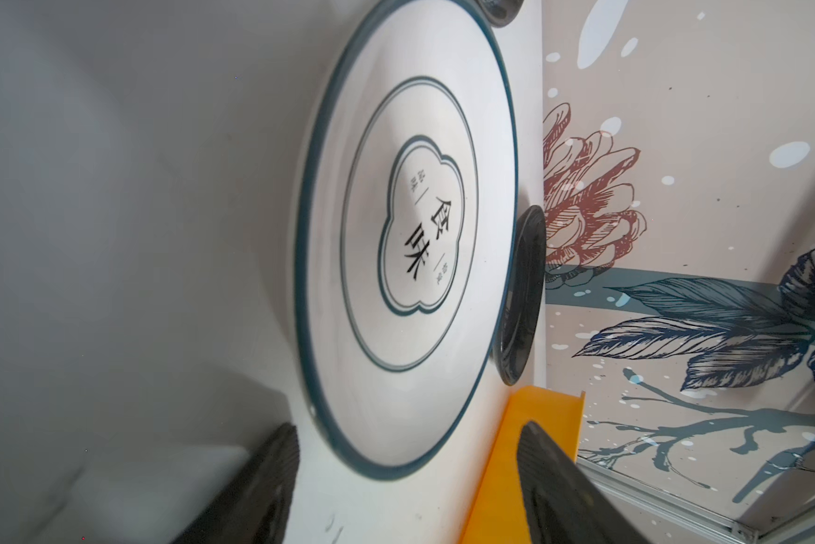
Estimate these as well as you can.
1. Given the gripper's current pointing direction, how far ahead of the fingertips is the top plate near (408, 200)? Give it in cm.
7.0 cm
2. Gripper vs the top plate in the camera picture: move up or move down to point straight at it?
up
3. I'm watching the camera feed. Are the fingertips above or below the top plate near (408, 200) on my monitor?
below
